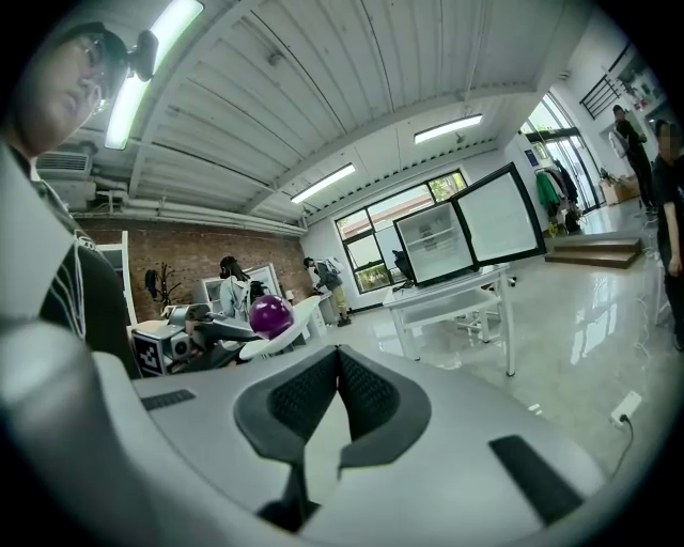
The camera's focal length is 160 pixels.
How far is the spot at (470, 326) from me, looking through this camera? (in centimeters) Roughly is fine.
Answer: 140 cm
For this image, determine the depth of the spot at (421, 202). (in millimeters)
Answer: 3534 mm
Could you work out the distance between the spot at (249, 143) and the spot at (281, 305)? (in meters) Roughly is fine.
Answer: 2.35 m
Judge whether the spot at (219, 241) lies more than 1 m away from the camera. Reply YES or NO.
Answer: YES
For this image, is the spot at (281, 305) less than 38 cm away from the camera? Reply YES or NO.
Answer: YES
